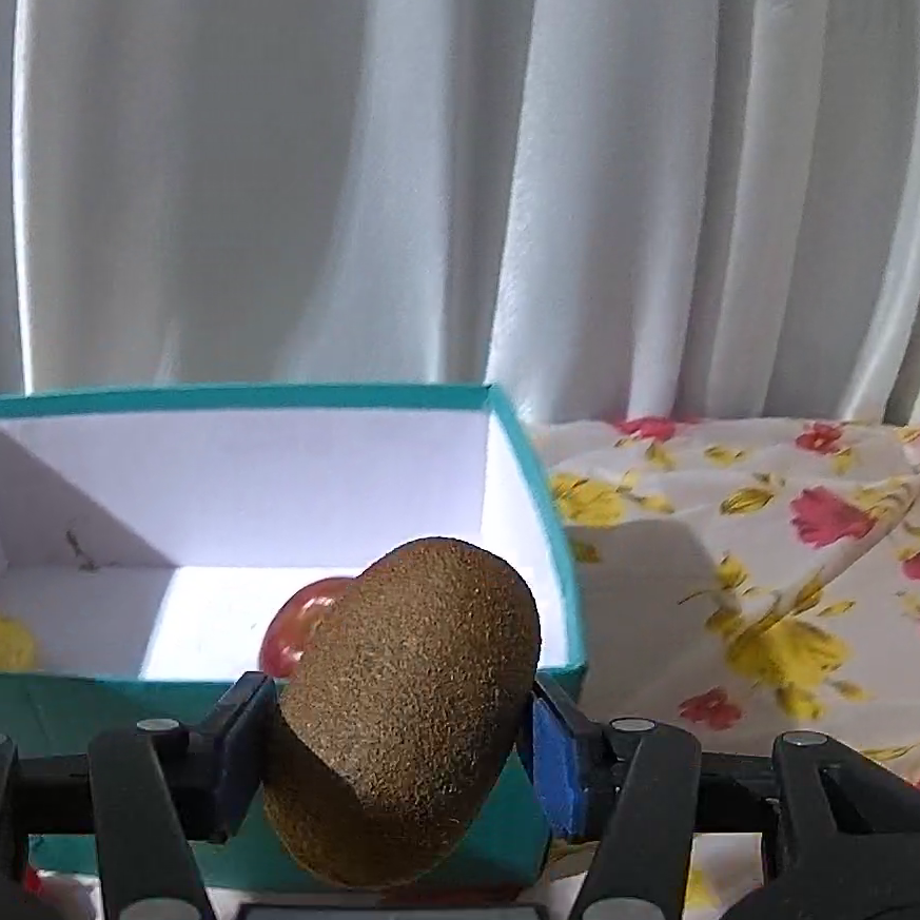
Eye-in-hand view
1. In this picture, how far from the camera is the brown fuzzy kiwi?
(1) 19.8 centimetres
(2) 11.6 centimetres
(2)
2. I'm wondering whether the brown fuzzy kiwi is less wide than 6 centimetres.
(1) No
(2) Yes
(2)
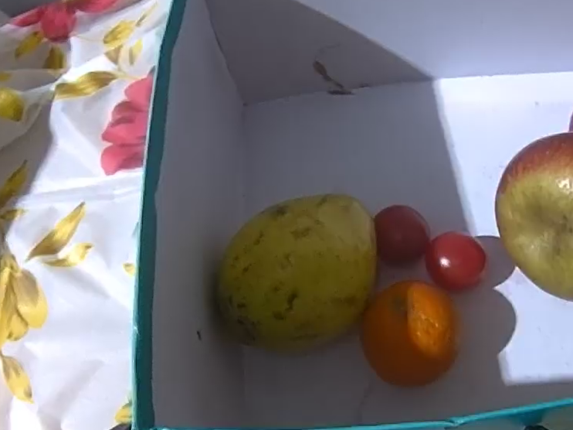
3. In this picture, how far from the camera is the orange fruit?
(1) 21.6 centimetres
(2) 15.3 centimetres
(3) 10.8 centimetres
(1)
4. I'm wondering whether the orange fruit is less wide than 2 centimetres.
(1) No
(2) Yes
(1)
